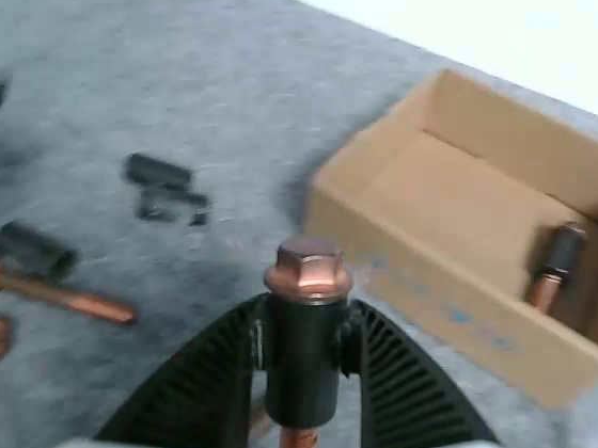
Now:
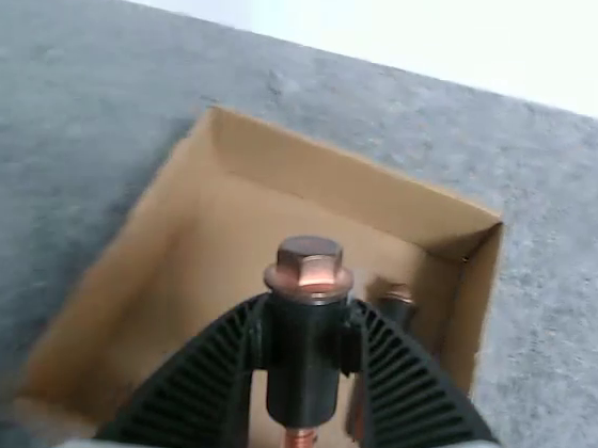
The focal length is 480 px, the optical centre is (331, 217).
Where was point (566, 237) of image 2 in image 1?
out of view
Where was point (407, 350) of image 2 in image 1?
on the gripper
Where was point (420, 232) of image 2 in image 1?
[585, 198]
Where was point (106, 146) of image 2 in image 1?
[339, 99]
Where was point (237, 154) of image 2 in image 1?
[445, 113]
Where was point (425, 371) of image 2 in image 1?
on the gripper
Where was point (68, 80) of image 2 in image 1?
[315, 57]
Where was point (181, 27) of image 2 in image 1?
[394, 45]
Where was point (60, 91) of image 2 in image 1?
[309, 61]
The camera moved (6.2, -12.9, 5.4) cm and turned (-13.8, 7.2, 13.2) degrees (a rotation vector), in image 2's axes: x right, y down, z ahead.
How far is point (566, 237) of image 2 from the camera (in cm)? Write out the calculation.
Same point in image 1: out of view, so can't triangulate
Depth by eye: about 29.9 cm
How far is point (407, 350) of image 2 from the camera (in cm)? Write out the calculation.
Same point in image 1: it moves with the camera, so can't triangulate
Depth by eye: about 10.3 cm
